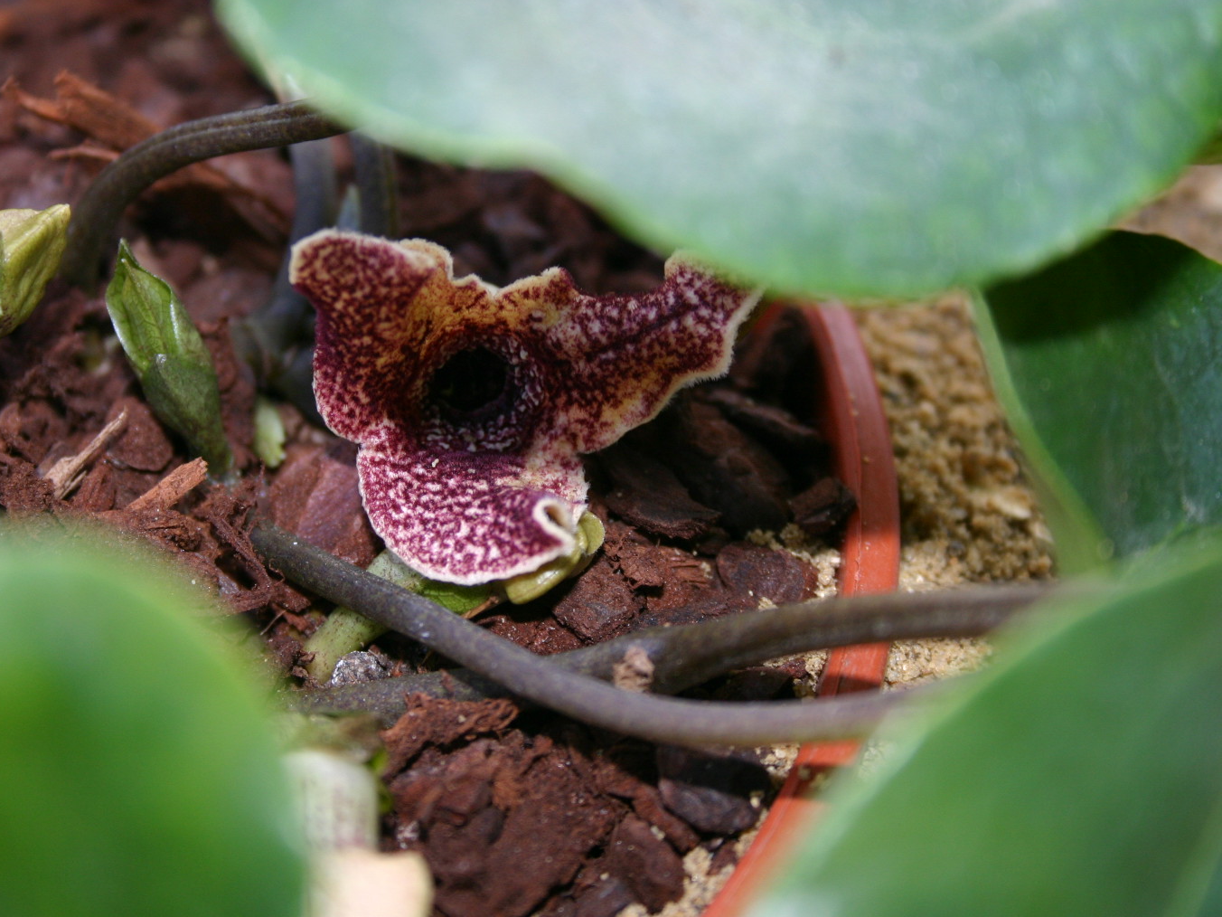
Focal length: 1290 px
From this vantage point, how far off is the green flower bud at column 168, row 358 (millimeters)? Around 134 millimeters.
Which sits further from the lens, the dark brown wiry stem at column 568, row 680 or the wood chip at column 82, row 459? The wood chip is the farther one.
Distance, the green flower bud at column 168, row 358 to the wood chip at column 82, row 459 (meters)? 0.016 meters or so.
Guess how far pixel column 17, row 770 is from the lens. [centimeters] Its depth is about 8.5 centimeters.
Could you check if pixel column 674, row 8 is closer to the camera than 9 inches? Yes.
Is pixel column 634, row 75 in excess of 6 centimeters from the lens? Yes.
